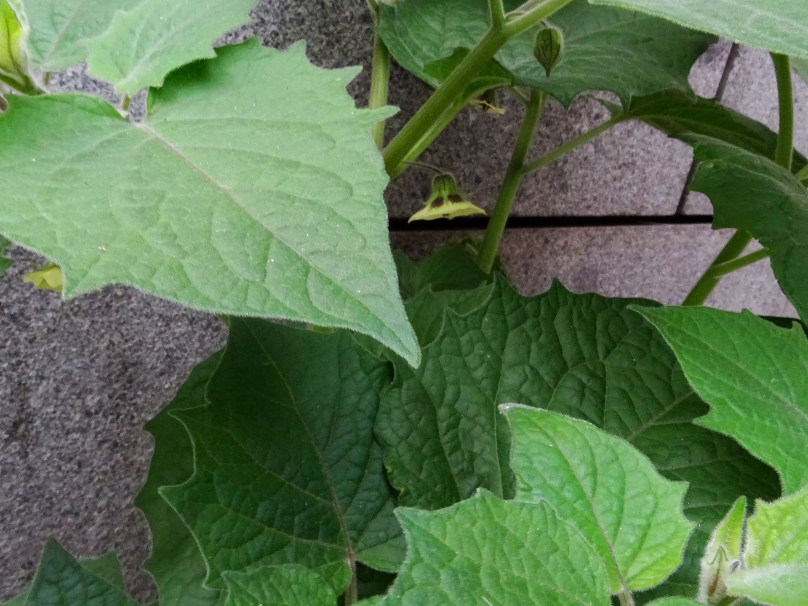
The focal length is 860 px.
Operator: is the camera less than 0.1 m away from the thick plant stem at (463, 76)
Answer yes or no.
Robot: No
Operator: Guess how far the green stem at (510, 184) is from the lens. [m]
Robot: 0.261 m
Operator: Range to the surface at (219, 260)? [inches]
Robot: 4.6 in
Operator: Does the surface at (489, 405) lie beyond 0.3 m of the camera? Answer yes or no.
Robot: No
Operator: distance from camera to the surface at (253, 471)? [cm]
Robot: 16.5 cm
